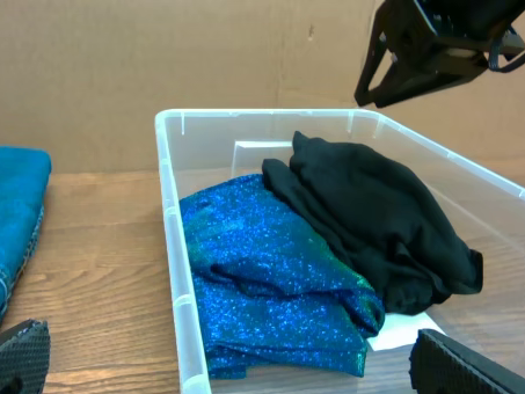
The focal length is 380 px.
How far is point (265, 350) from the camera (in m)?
0.259
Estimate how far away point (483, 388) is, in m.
0.069
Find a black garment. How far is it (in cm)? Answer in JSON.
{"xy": [359, 196], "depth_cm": 34.9}
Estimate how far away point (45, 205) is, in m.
0.495
